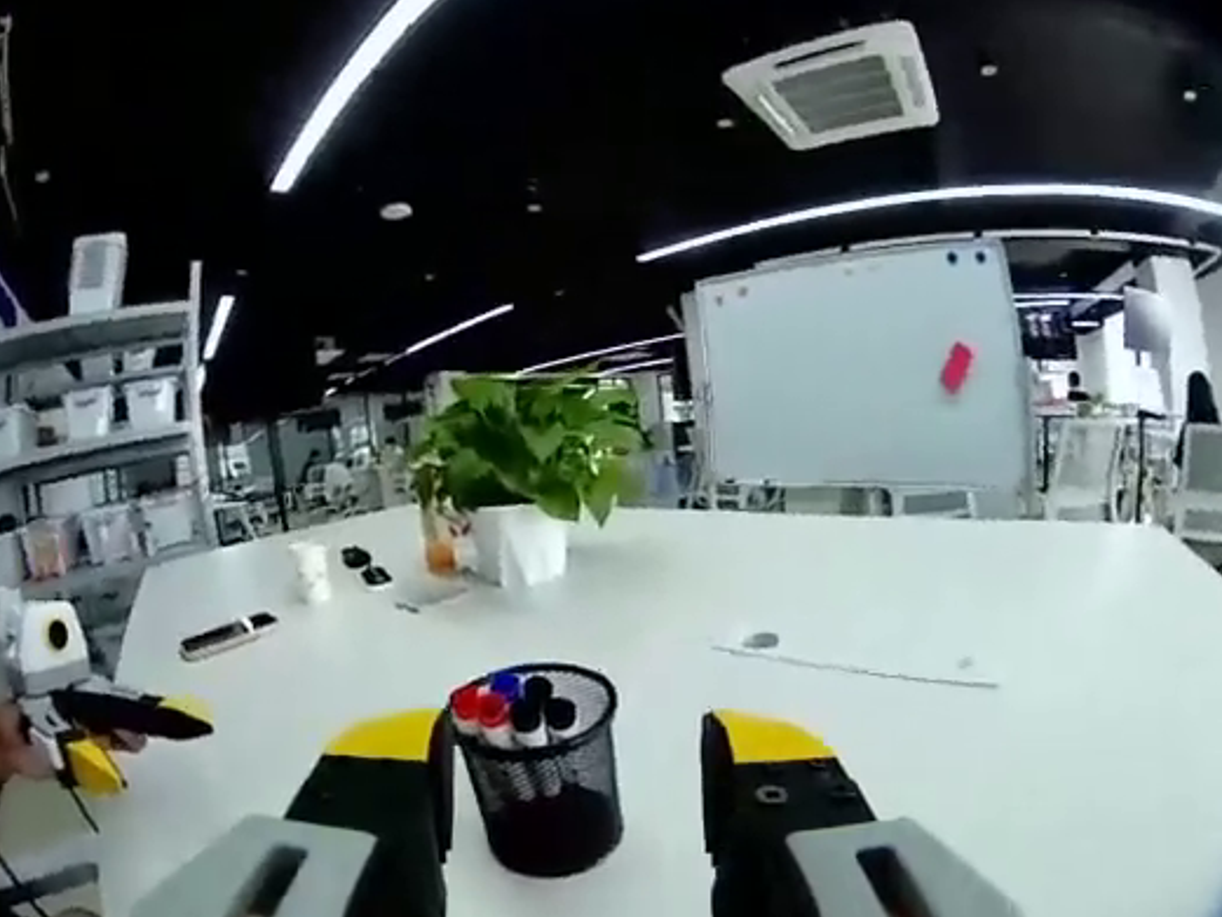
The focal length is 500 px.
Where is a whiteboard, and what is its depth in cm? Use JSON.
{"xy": [817, 367], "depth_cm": 111.5}
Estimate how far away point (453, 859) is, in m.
0.229
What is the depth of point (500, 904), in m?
0.194
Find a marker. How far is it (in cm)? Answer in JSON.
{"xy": [467, 700], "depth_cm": 20.2}
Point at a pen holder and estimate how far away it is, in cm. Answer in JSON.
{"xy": [552, 810], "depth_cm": 20.7}
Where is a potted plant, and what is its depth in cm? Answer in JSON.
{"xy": [526, 453], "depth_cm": 67.5}
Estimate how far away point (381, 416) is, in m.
5.520
